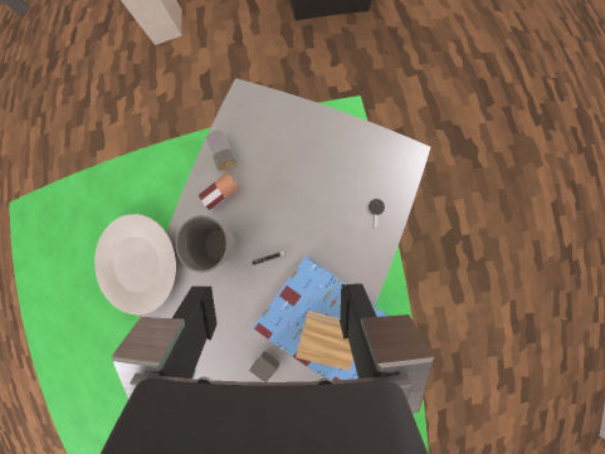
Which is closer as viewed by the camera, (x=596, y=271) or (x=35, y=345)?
(x=35, y=345)

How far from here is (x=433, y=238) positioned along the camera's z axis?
122.3 cm

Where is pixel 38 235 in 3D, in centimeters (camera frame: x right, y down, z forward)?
(-58.2, 1.8, 53.8)

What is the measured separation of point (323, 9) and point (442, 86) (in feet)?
2.156

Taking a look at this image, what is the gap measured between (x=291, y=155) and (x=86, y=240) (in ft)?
1.418

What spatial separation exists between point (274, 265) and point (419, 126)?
1047 millimetres

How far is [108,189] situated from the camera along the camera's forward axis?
0.536 m

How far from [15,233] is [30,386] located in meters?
1.497

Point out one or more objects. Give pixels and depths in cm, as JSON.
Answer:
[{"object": "bolt", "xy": [269, 257], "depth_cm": 50.4}, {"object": "key", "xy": [376, 209], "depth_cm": 50.8}, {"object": "battery", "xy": [219, 191], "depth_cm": 49.2}, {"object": "block", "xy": [325, 342], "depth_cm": 41.8}, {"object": "cup", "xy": [204, 244], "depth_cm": 51.3}, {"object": "cube", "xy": [264, 366], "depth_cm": 46.8}]

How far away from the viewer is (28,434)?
1.223m

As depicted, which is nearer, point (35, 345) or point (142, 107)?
point (35, 345)

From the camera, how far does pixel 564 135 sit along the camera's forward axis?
122.8cm

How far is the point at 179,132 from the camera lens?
130.2 centimetres

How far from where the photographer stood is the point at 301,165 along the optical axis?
52.2cm

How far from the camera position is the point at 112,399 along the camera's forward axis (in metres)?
0.505

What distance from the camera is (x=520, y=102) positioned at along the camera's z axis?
1250 millimetres

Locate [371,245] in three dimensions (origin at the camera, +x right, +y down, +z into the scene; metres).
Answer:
(0.112, 0.030, 0.508)
